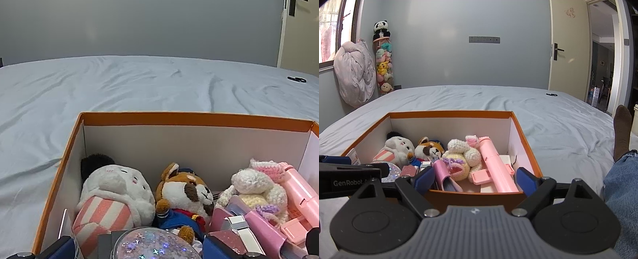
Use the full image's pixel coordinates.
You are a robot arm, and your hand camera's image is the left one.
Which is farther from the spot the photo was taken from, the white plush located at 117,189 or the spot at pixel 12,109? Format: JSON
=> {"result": "spot at pixel 12,109"}
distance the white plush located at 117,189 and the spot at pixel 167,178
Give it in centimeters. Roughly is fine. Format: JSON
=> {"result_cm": 7}
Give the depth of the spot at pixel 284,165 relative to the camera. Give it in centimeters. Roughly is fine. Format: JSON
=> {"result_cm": 30}
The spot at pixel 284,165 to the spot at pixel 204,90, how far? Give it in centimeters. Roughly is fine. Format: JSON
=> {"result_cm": 51}
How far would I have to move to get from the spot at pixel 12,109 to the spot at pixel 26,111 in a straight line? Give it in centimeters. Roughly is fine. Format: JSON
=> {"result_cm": 4}
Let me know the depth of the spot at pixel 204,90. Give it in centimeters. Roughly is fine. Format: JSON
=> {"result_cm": 78}
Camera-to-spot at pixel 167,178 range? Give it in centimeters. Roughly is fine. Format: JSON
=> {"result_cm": 29}
